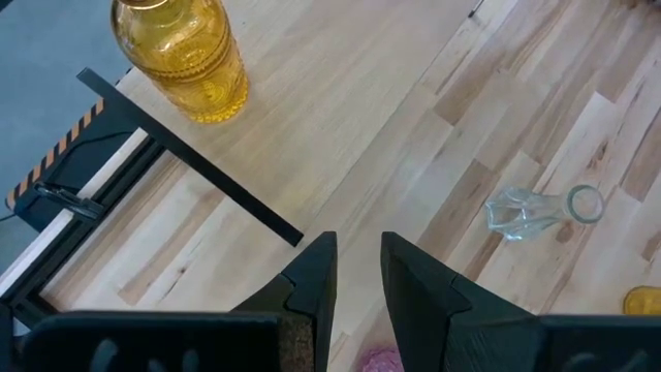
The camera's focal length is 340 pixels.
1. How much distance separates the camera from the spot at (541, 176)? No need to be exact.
Around 18 inches
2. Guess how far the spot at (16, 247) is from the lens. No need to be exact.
Around 46 inches
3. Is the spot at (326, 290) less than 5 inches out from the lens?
Yes
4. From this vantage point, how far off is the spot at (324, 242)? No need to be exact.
Around 4 inches
